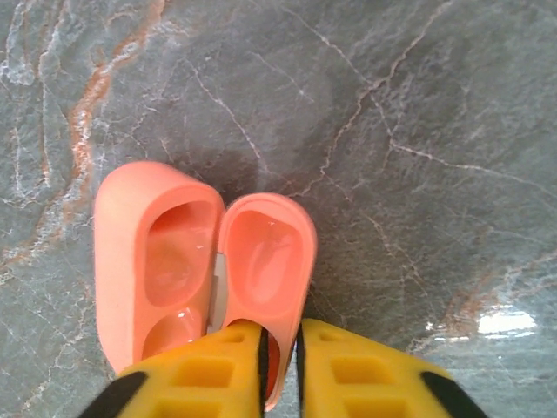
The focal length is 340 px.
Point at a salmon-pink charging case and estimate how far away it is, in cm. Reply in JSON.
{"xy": [163, 224], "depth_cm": 7.4}
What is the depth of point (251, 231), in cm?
7.5
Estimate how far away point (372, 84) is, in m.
0.07
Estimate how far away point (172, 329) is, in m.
0.08
